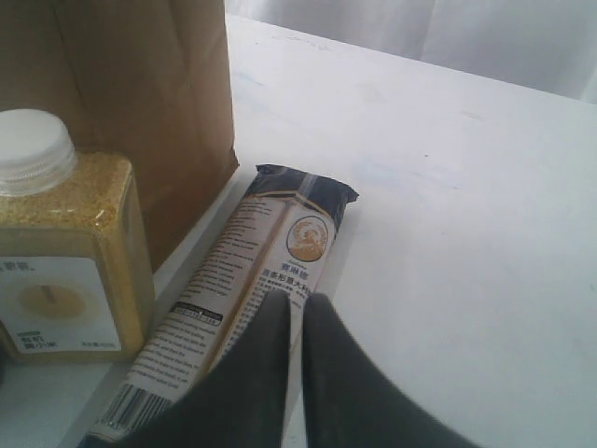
### Is the surface at 163,391 less than 20 cm from the camera?
Options: Yes | No
No

### Would the surface at 547,203 be farther from the viewpoint than the surface at 326,80?
Options: No | Yes
No

### So how far away from us is the surface at 246,198 in this picture?
Options: 25 cm | 39 cm
39 cm

### Could you estimate how far the surface at 259,208 is from the camera?
Options: 61 cm | 37 cm
37 cm

### What is the distance between the camera and the surface at 122,99?
Options: 25 cm | 43 cm
25 cm

### How far back from the lens is the surface at 309,260?
Options: 34 cm | 65 cm | 123 cm | 18 cm
34 cm

